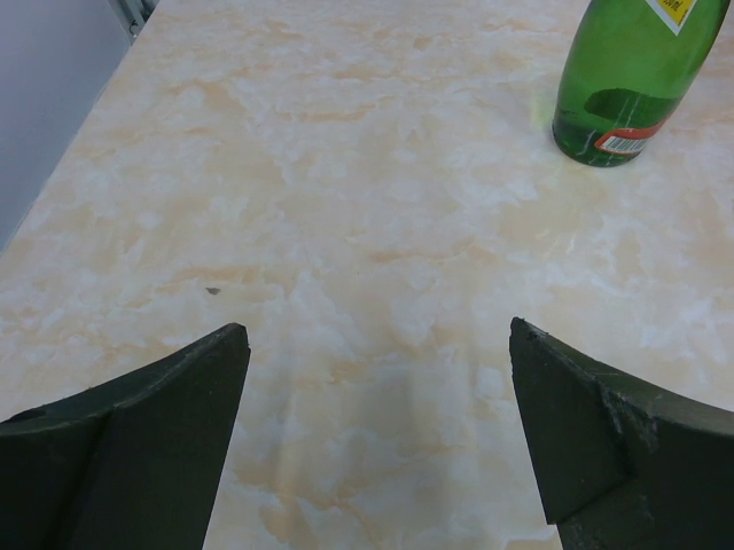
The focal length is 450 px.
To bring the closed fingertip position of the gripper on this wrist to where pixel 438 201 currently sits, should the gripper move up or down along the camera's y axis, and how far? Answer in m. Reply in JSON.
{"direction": "up", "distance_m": 0.067}

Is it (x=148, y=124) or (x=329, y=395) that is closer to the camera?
(x=329, y=395)

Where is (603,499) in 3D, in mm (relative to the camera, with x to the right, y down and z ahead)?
(45, 43, 86)

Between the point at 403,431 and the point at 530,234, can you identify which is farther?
the point at 530,234

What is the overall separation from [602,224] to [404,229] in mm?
119

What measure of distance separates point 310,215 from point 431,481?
0.556ft

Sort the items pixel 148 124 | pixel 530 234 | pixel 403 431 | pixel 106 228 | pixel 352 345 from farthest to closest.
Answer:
pixel 148 124 > pixel 106 228 > pixel 530 234 > pixel 352 345 > pixel 403 431

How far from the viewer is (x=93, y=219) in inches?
11.62

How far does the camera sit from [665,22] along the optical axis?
0.210 metres

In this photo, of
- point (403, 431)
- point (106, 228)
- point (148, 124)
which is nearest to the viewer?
point (403, 431)

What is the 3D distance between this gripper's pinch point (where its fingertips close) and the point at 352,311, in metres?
0.099

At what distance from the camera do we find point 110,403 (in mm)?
81

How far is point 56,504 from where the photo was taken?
64 mm

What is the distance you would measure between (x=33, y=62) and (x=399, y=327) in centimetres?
36.0

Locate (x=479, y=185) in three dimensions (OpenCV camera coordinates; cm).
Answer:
(6.9, -5.9, 29.0)

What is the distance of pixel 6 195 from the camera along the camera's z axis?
1.024 feet

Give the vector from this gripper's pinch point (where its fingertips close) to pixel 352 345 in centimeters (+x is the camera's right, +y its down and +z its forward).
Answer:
(-1.2, 1.8, 8.7)

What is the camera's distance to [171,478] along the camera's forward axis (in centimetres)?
9.5

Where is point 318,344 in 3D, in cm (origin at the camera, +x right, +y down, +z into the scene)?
(-2.9, 3.6, 23.8)

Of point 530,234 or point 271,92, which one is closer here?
point 530,234

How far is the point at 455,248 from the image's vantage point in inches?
10.45

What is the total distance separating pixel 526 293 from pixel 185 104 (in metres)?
0.296

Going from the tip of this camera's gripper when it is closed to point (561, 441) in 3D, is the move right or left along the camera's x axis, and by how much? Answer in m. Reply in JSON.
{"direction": "right", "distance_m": 0.044}

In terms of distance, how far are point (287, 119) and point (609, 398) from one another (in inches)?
12.14

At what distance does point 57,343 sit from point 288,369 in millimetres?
134

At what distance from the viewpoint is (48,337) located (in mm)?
250

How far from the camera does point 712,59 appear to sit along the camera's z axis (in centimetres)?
34.4
